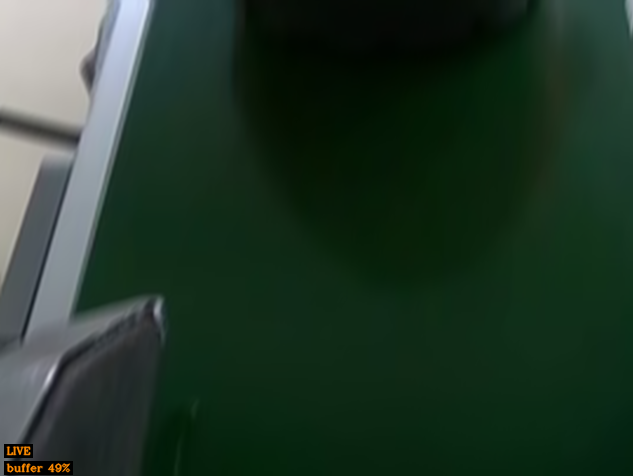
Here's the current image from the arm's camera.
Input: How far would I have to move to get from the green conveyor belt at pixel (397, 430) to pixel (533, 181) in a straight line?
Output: 4.0 cm
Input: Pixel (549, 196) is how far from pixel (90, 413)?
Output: 6.8 cm
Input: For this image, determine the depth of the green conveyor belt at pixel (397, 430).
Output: 10.5 cm
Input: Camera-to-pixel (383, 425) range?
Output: 10.6 cm
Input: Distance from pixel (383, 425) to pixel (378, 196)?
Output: 3.3 cm
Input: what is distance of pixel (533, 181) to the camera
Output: 12.3 cm
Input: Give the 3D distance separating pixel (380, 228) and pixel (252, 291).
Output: 1.9 cm
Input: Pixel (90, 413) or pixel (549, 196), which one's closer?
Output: Pixel (90, 413)
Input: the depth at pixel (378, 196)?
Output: 12.5 cm
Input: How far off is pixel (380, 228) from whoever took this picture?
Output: 12.2 cm
